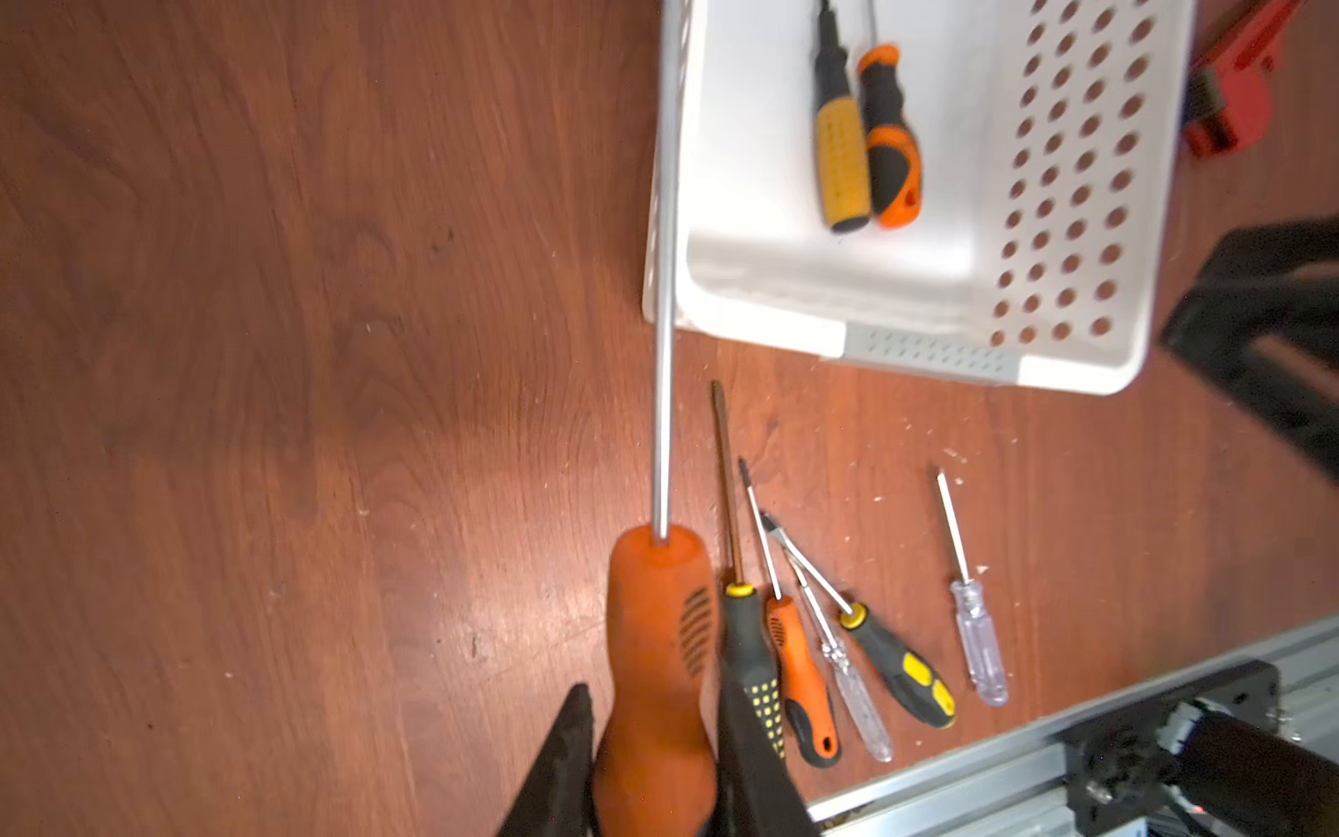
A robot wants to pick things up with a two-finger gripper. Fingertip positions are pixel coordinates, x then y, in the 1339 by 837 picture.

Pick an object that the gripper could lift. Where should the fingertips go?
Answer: [[949, 656], [997, 626]]

